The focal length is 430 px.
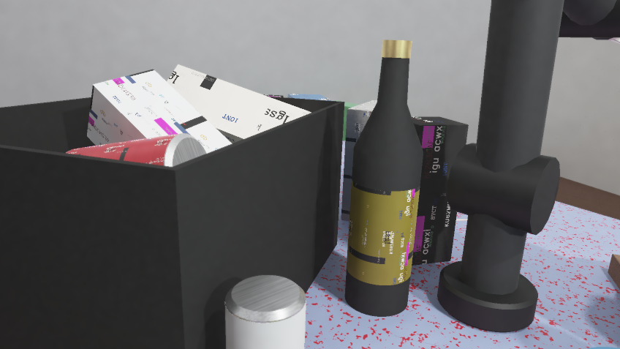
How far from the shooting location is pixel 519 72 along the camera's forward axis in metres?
0.408

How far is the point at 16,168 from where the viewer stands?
0.286 meters

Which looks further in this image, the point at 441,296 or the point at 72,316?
the point at 441,296

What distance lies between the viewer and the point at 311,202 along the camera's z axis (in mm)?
512

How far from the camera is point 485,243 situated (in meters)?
0.469

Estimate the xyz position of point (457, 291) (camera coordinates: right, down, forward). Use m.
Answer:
(0.165, 0.131, 0.484)

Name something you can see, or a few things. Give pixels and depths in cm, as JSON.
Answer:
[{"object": "bottle", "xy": [384, 194], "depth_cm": 45.2}]

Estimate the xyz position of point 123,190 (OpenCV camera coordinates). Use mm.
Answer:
(-112, 10, 262)

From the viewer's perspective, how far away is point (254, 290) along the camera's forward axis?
11.30 inches

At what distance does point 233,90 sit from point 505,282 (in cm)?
41.1

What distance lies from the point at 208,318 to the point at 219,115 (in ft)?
1.080

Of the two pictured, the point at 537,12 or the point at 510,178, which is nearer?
the point at 537,12

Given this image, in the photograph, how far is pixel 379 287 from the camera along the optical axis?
482mm

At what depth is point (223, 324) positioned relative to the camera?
328 millimetres

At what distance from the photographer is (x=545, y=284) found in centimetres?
57.3

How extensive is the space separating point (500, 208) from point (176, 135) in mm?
325

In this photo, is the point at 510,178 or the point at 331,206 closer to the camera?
the point at 510,178

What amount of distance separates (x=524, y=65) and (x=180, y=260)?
0.349 meters
